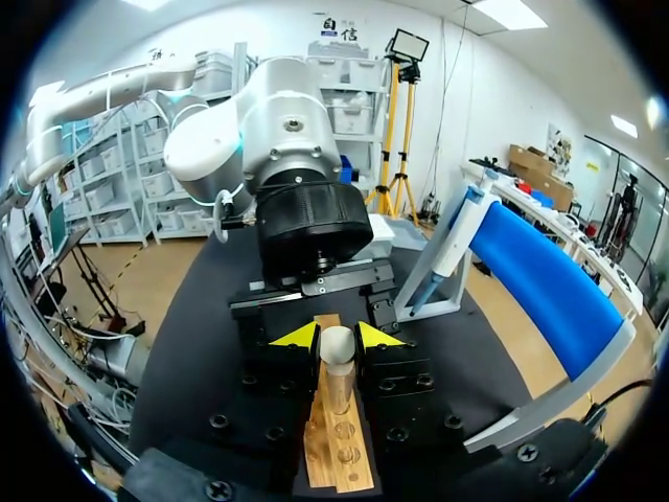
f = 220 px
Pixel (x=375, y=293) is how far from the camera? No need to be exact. 7 inches
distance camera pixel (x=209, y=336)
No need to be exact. 13 inches
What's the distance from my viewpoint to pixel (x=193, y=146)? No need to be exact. 7 inches
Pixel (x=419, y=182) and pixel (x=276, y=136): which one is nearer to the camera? pixel (x=276, y=136)
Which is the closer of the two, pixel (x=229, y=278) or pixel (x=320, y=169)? pixel (x=320, y=169)
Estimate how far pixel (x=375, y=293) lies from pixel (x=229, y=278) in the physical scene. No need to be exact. 16 inches
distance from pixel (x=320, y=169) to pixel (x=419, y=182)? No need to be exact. 100 inches
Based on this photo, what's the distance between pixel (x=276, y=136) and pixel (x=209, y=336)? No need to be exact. 14 inches
